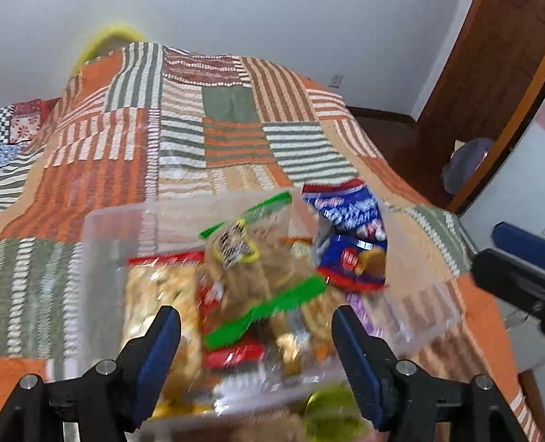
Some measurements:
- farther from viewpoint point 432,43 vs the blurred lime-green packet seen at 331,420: Point 432,43
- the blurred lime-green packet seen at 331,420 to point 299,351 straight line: 55 mm
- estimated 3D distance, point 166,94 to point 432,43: 2044 mm
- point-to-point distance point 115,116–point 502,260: 506 mm
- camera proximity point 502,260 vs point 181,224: Point 502,260
